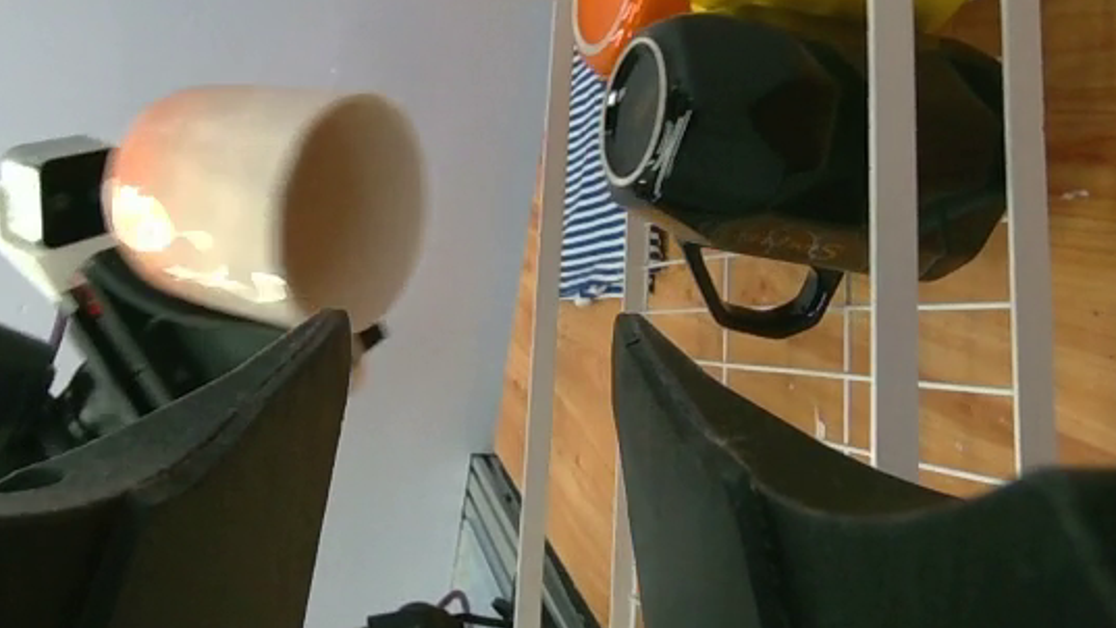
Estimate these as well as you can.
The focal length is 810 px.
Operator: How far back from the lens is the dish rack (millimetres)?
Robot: 211
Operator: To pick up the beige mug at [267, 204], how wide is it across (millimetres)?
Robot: 82
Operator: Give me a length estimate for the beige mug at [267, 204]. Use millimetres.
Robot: 118
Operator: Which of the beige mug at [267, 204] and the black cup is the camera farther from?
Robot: beige mug
